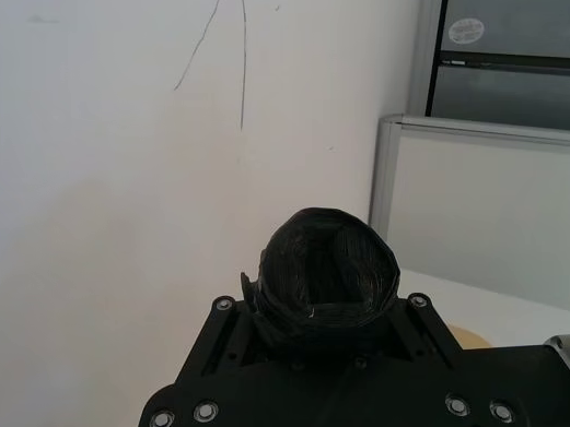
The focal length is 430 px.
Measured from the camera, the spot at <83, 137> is 23.2 centimetres away.
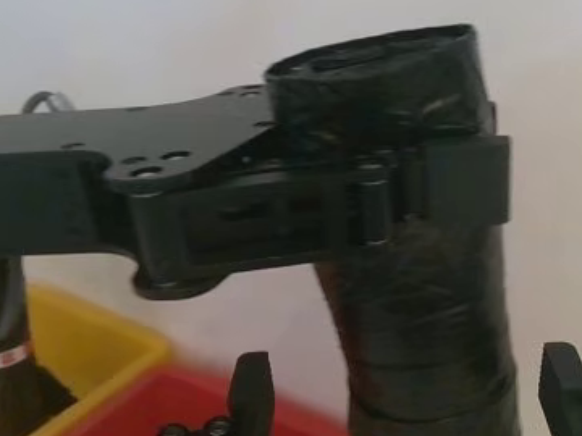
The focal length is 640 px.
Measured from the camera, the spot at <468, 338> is 14.8 centimetres away.
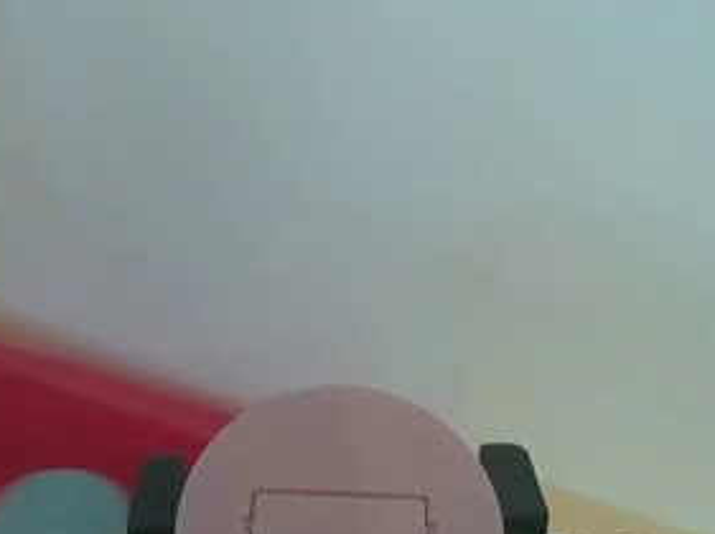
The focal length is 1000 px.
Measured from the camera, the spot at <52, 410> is 40.1 centimetres away.
